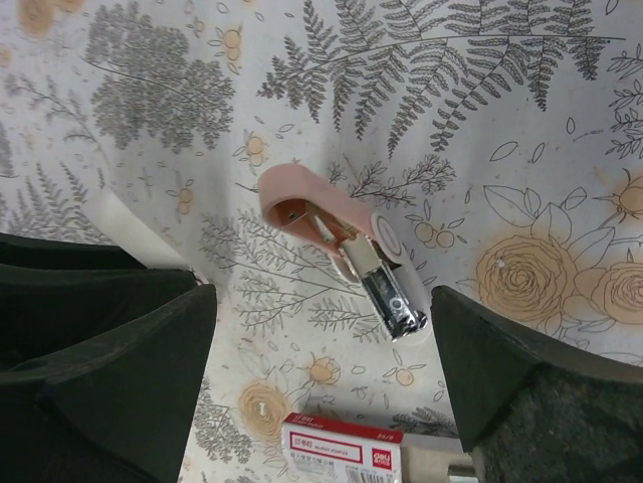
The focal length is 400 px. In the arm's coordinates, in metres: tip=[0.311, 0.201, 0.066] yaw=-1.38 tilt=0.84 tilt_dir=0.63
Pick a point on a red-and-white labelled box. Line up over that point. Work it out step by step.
Red-and-white labelled box: pixel (329, 450)
Going straight down, the gripper lands at: (361, 274)
Error right in the image ~ -0.018 m
Error up in the image ~ -0.096 m
Image right, in the arm's axes = (cos(yaw), sin(yaw)) = (cos(-1.38), sin(-1.38)) = (0.190, -0.982)
Image up, in the arm's axes = (-sin(yaw), cos(yaw)) = (0.982, 0.190)
Move = error right * image right + error up * image up = -0.018 * (0.190, -0.982) + (-0.096) * (0.982, 0.190) = (-0.098, -0.001) m
New position = tip + move = (0.311, 0.201) + (-0.098, -0.001) = (0.213, 0.200) m
Distance to move = sqrt((-0.098)**2 + (-0.001)**2) = 0.098 m
Lined up already (within 0.02 m)? 0.098 >= 0.02, so no
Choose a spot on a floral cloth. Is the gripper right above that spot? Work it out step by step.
Floral cloth: pixel (480, 120)
Going straight down, the gripper lands at: (361, 274)
Error right in the image ~ 0.049 m
Error up in the image ~ 0.070 m
Image right, in the arm's axes = (cos(yaw), sin(yaw)) = (cos(-1.38), sin(-1.38)) = (0.190, -0.982)
Image up, in the arm's axes = (-sin(yaw), cos(yaw)) = (0.982, 0.190)
Move = error right * image right + error up * image up = 0.049 * (0.190, -0.982) + 0.070 * (0.982, 0.190) = (0.078, -0.035) m
New position = tip + move = (0.311, 0.201) + (0.078, -0.035) = (0.389, 0.166) m
Distance to move = sqrt(0.078**2 + (-0.035)**2) = 0.085 m
Lined up (within 0.02 m)? 0.085 >= 0.02, so no
